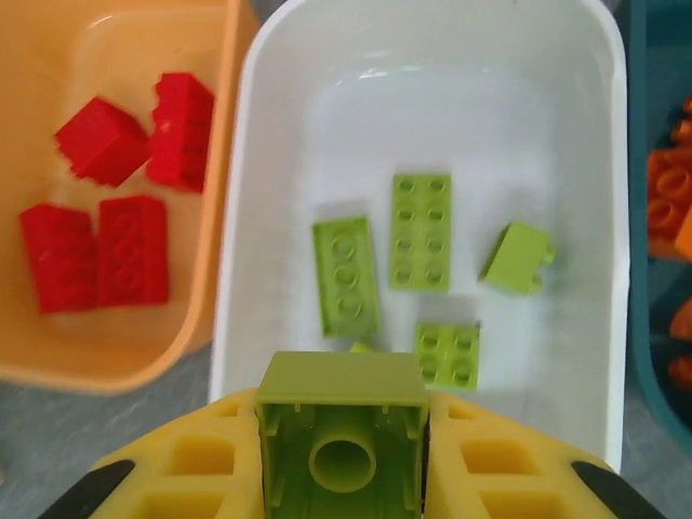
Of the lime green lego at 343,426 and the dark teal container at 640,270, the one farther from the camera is the dark teal container.
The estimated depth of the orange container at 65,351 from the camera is 9 inches.
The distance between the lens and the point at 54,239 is 10 inches.
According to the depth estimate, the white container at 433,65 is 9 inches from the camera.
